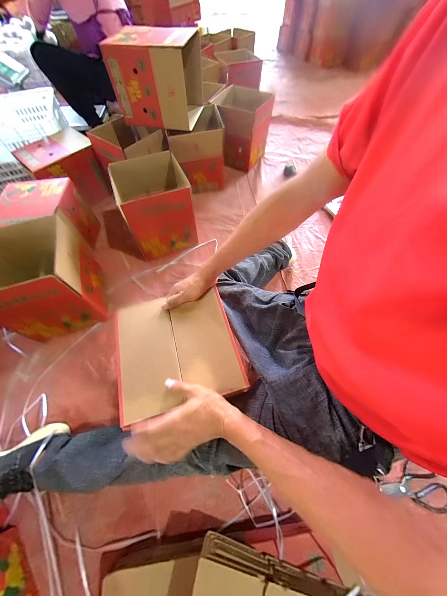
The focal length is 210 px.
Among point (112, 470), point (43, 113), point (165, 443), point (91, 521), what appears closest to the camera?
point (165, 443)

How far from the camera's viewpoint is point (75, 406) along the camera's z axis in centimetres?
68.1

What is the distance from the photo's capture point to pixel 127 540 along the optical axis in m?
0.498

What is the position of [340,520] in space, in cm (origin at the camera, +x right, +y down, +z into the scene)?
(12.7, 24.3, 25.0)

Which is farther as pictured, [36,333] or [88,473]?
[36,333]

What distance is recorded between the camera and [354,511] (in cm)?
25.1

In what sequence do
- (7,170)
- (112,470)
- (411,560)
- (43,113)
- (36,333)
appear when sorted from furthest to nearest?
1. (43,113)
2. (7,170)
3. (36,333)
4. (112,470)
5. (411,560)

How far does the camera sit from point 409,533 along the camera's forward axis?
0.763 ft

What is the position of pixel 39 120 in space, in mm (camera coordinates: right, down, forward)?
(-1117, -1076, 1190)

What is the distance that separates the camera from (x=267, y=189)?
1368 mm

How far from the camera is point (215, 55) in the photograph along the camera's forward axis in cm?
160.8

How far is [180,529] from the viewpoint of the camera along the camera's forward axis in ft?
1.634

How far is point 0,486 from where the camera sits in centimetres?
47.3

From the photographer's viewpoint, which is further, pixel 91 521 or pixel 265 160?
pixel 265 160

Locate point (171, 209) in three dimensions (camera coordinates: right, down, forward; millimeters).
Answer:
(-202, -338, 782)

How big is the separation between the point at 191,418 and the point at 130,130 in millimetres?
1416

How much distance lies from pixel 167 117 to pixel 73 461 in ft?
4.339

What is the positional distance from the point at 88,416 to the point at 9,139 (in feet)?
4.389

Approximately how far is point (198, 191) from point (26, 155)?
31.18 inches

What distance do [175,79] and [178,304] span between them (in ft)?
3.170

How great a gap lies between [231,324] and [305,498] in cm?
32.3

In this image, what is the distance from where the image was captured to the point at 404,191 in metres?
0.179

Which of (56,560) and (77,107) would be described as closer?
(56,560)
